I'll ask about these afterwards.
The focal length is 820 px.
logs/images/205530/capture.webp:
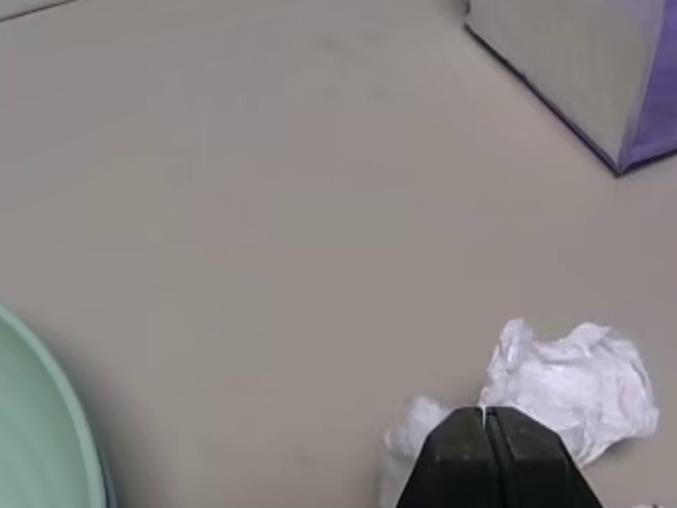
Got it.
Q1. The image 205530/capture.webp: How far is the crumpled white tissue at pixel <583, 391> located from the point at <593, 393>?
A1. 2 millimeters.

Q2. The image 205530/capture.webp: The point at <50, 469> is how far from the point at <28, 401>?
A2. 17 millimeters.

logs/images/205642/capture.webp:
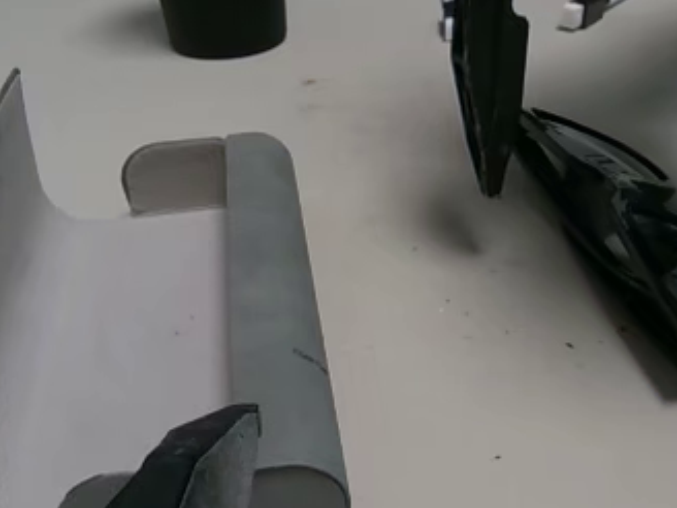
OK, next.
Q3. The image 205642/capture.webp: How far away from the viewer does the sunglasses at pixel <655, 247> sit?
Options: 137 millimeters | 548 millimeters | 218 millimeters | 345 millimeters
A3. 218 millimeters

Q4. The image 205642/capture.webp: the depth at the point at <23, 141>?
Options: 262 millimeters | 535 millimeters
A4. 262 millimeters

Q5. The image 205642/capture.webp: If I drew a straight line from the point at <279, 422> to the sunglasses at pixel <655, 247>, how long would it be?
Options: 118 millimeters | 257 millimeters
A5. 118 millimeters

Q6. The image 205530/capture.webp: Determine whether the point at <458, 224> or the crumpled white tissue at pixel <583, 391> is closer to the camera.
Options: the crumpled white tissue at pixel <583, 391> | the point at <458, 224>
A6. the crumpled white tissue at pixel <583, 391>

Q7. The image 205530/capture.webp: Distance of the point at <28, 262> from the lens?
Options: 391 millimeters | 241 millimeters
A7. 241 millimeters

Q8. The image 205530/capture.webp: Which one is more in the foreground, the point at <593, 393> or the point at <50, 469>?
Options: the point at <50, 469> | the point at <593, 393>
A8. the point at <593, 393>

